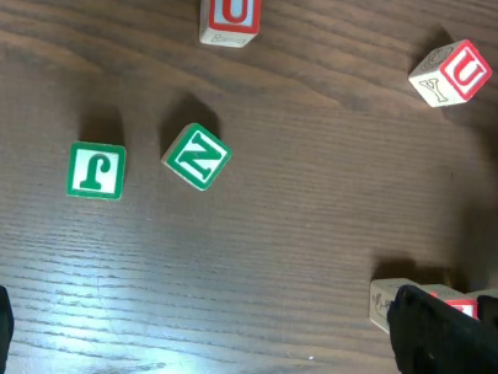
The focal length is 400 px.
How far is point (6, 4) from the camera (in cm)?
23.8
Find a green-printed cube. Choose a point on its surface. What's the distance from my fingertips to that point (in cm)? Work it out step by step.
Where the fingertips would meet: at (193, 309), depth ≈ 9.5 cm
Green-printed cube: at (198, 155), depth ≈ 22.9 cm
Forward = object depth - fingertip depth = 22.9 - 9.5 = 13.4 cm
Right of the fingertips ≈ 0.2 cm
Down from the fingertips ≈ -4.1 cm
Straight-line distance = √(forward² + right² + down²) = √(13.4² + 0.2² + (-4.1)²) = 14.0 cm
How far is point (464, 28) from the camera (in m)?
0.288
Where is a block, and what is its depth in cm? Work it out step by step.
Position in the image: (453, 73)
Edge pixels: (431, 51), (470, 97)
Apparent span = √((470 - 431)² + (97 - 51)²) = 60 px
True span ≈ 4.1 cm
Depth = focal length × true span / apparent span = 400 × 4.1 / 60 = 27.3 cm
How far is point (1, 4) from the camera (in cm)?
23.7
